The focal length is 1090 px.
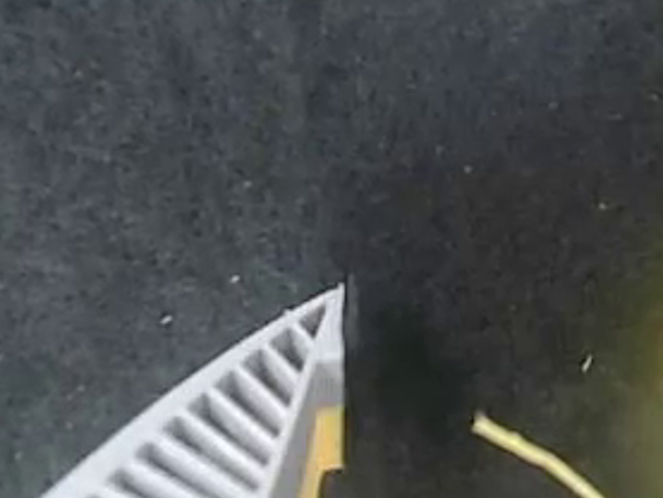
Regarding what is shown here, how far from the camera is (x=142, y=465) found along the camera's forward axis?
10.0cm

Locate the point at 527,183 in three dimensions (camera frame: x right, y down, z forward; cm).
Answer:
(2.3, -0.8, 12.6)

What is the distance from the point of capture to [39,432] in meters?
0.138

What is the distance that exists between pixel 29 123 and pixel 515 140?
57 mm

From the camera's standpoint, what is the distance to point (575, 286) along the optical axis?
0.416 ft

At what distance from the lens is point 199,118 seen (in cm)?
13.0

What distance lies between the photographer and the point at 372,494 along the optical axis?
0.134m

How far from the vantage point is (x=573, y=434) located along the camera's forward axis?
5.10 inches

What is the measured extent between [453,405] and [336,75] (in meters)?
0.042

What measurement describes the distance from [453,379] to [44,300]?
49 mm

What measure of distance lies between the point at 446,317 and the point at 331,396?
0.80 inches

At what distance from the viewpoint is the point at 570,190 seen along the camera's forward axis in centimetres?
12.5

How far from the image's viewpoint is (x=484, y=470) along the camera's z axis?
132 millimetres

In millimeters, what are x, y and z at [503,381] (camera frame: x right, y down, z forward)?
(21, 16, 130)

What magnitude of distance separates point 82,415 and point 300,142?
1.66 inches

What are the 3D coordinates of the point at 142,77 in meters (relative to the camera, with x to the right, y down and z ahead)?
(-0.022, -0.020, 0.130)

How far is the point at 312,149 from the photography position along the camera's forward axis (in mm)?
128
